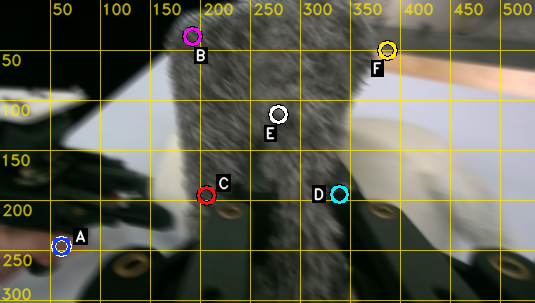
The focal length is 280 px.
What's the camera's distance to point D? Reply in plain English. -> The picture puts point D at a depth of 76 millimetres.
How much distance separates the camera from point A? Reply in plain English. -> Judging by eye, point A is 198 millimetres from the camera.
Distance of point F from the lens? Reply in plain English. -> The camera depth at point F is 1409 millimetres.
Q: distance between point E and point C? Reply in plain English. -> The segment joining point E and point C has a length of 42 millimetres.
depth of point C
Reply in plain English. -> Looking through the camera, point C is about 103 millimetres away.
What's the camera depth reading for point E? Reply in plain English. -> The picture puts point E at a depth of 85 millimetres.
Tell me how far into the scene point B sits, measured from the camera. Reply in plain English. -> Seen from the camera, point B lies at a depth of 97 millimetres.
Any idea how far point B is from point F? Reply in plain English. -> The straight-line distance between point B and point F is 1542 millimetres.
